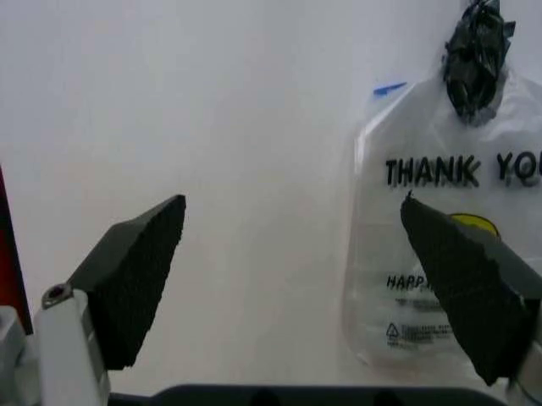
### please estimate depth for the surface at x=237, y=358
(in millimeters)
551 millimeters

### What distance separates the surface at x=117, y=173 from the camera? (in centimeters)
48.5 centimeters

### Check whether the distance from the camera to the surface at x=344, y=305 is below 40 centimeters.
no

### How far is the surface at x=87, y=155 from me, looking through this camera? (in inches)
18.9 inches

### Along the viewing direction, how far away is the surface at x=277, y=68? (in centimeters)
43.4 centimeters

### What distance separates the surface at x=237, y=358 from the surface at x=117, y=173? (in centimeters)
34.9 centimeters

